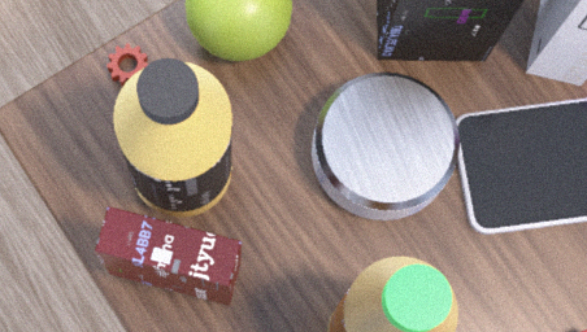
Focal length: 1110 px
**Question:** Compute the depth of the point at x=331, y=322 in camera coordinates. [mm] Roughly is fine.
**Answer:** About 631 mm

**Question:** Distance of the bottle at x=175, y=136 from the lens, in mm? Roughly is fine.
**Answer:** About 550 mm

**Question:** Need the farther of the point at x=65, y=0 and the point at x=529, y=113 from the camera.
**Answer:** The point at x=65, y=0

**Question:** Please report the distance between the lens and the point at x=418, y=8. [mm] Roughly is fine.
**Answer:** About 622 mm

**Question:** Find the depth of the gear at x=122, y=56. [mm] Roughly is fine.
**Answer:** About 687 mm

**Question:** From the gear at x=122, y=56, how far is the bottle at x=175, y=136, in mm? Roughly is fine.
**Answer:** About 155 mm

